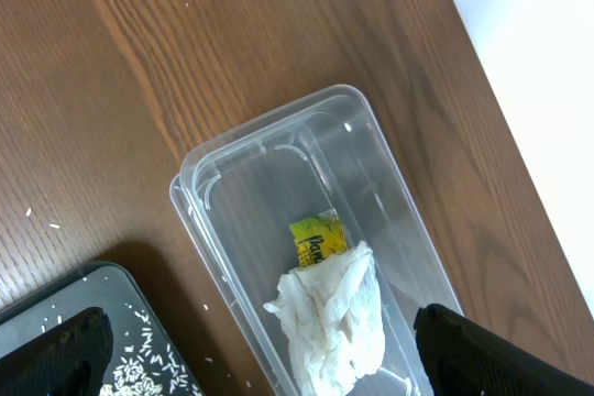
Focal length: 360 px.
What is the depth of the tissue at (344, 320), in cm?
31.9
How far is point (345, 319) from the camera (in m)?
0.304
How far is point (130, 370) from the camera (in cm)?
28.8
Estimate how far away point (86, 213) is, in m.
0.287
